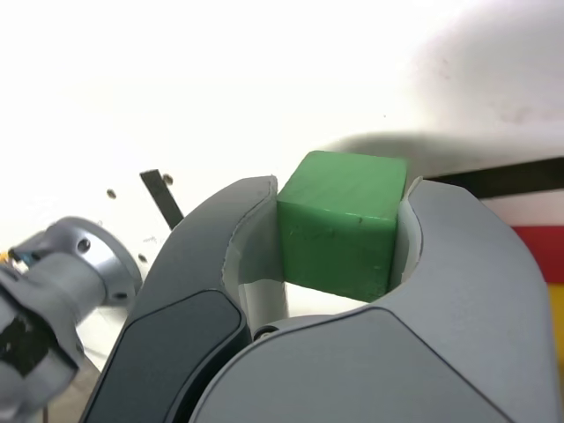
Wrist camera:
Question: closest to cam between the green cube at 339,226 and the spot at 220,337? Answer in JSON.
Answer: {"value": "spot at 220,337"}

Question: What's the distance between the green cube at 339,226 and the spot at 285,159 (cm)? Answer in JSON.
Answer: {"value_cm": 10.9}

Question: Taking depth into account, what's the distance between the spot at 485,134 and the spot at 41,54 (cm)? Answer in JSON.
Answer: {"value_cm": 27.6}

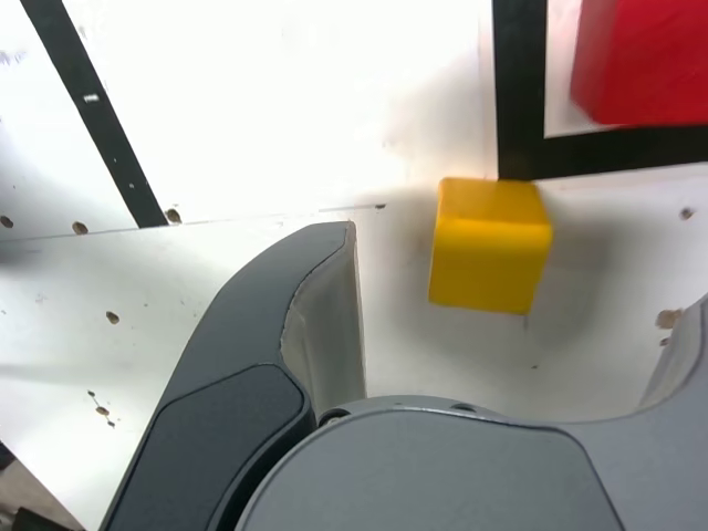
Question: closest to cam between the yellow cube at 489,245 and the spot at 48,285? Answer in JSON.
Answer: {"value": "yellow cube at 489,245"}

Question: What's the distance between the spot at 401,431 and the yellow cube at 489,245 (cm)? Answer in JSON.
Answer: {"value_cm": 10.3}

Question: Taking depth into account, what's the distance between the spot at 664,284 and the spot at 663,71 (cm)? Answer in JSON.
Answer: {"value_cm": 11.4}

